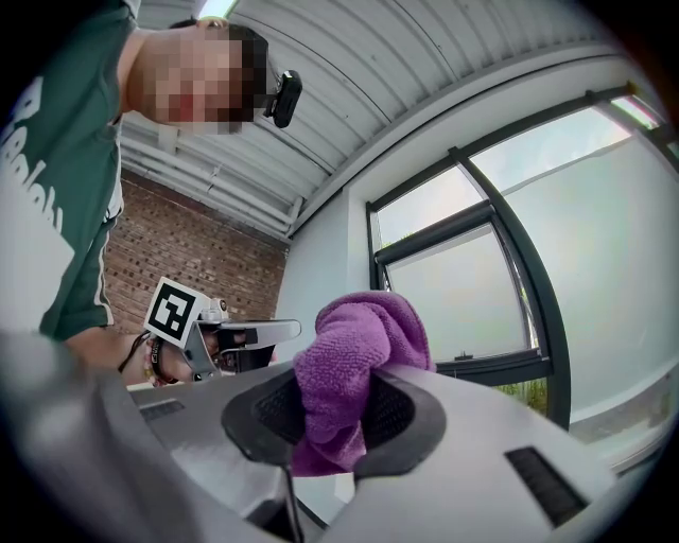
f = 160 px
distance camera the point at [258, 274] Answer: 1684 mm.
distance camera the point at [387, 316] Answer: 98 mm.
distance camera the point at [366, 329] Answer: 86 mm.
